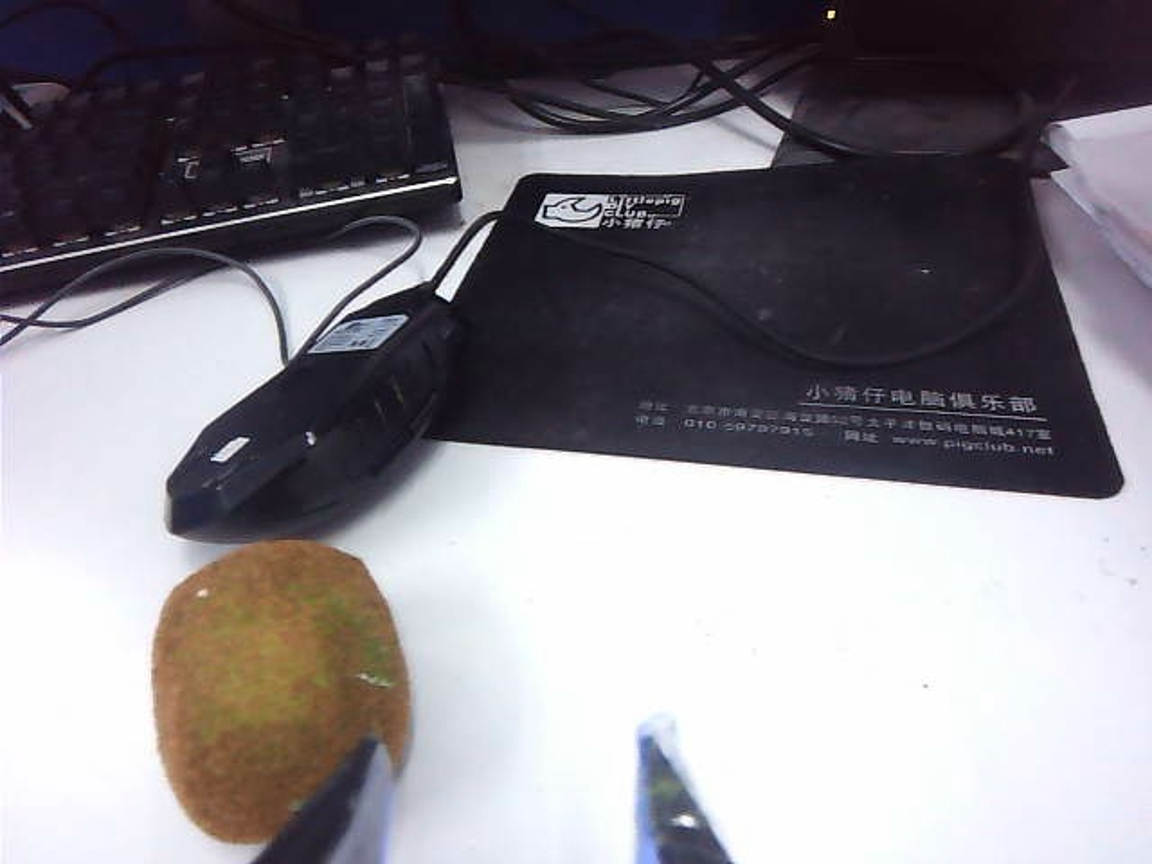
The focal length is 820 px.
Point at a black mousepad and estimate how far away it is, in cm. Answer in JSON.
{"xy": [794, 323], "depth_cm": 32.5}
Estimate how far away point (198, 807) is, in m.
0.17
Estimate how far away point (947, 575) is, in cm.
23.7
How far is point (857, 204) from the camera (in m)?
0.39
